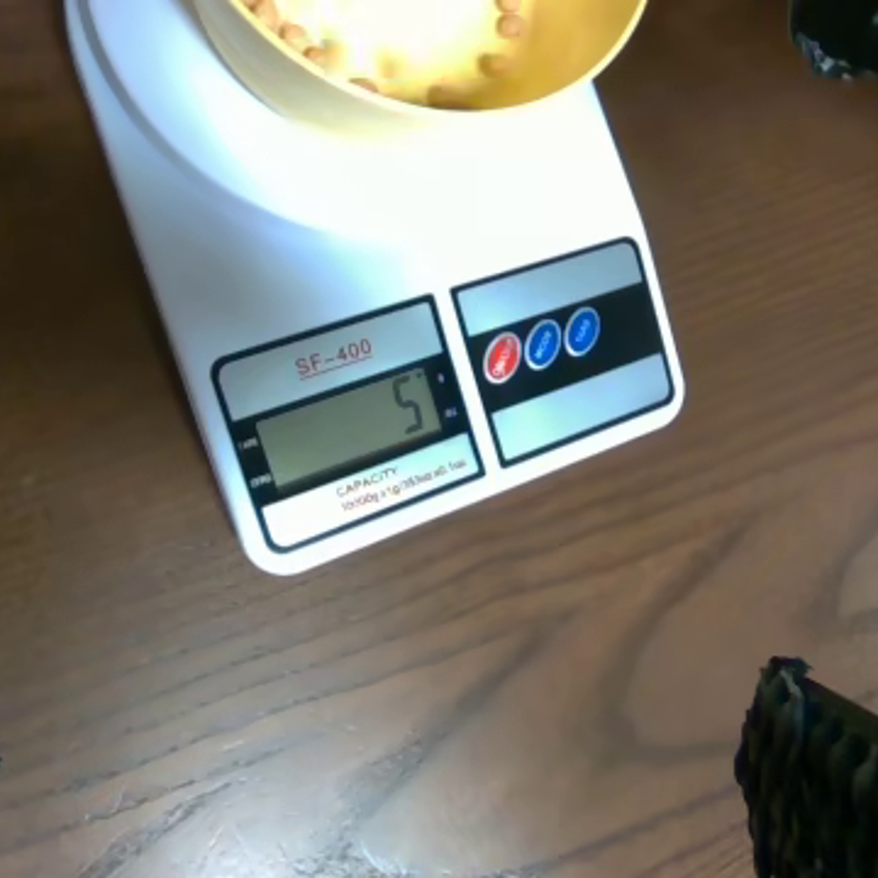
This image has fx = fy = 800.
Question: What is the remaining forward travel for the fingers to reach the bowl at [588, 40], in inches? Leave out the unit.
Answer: 5.8

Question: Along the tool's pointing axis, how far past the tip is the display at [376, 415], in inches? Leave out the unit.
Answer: 5.2

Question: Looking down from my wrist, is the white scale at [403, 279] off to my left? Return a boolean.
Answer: False

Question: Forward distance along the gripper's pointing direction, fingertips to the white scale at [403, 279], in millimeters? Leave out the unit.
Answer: 152

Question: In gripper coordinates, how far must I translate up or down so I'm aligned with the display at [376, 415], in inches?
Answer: 0.8 down

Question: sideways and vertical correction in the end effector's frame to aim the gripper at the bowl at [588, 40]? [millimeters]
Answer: 54 to the right and 75 up

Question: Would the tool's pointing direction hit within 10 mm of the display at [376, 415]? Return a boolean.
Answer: False

